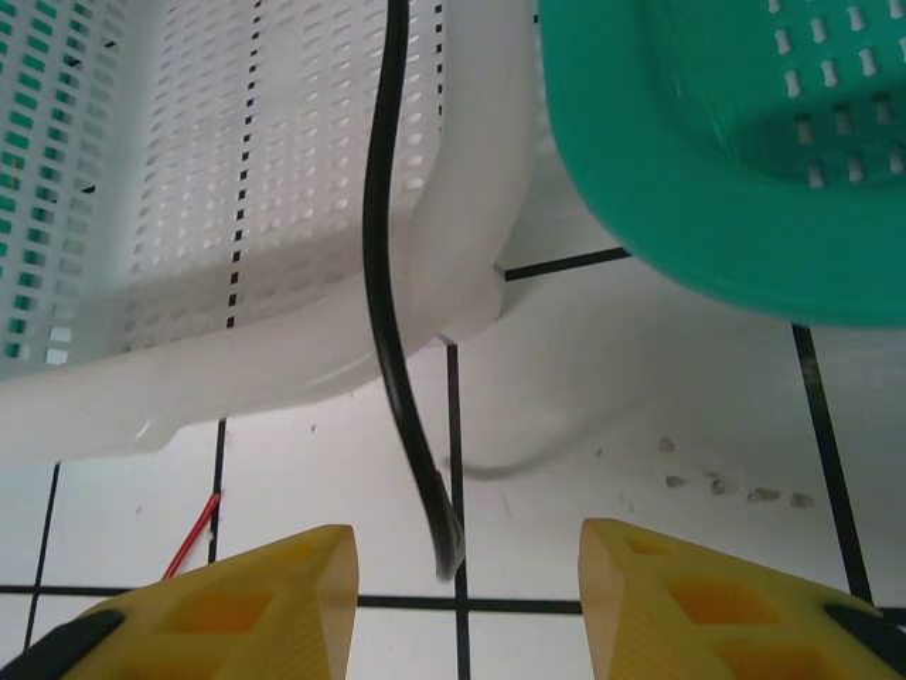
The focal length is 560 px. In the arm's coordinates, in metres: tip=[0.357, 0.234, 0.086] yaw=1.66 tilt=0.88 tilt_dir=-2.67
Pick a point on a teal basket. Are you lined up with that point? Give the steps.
Teal basket: at (731, 133)
Spot straight below the gripper: (572, 545)
Error right in the picture ≈ 0.059 m
Error up in the picture ≈ 0.111 m
Picture right, in the arm's axes = (cos(yaw), sin(yaw)) = (cos(1.66), sin(1.66)) = (-0.089, 0.996)
Picture up, in the arm's axes = (-sin(yaw), cos(yaw)) = (-0.996, -0.089)
Move = error right * picture right + error up * picture up = 0.059 * (-0.089, 0.996) + 0.111 * (-0.996, -0.089) = (-0.116, 0.049) m
Goal = tip + move = (0.357, 0.234) + (-0.116, 0.049) = (0.241, 0.283) m
Length of the move = sqrt((-0.116)^2 + 0.049^2) = 0.126 m
Lined up (within 0.02 m)? 0.126 >= 0.02, so no
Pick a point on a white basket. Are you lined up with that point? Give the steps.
White basket: at (180, 197)
Spot straight below the gripper: (572, 545)
Error right in the picture ≈ -0.166 m
Error up in the picture ≈ 0.154 m
Picture right, in the arm's axes = (cos(yaw), sin(yaw)) = (cos(1.66), sin(1.66)) = (-0.089, 0.996)
Picture up, in the arm's axes = (-sin(yaw), cos(yaw)) = (-0.996, -0.089)
Move = error right * picture right + error up * picture up = -0.166 * (-0.089, 0.996) + 0.154 * (-0.996, -0.089) = (-0.139, -0.179) m
Goal = tip + move = (0.357, 0.234) + (-0.139, -0.179) = (0.218, 0.055) m
Length of the move = sqrt((-0.139)^2 + (-0.179)^2) = 0.227 m
Lined up (within 0.02 m)? 0.227 >= 0.02, so no
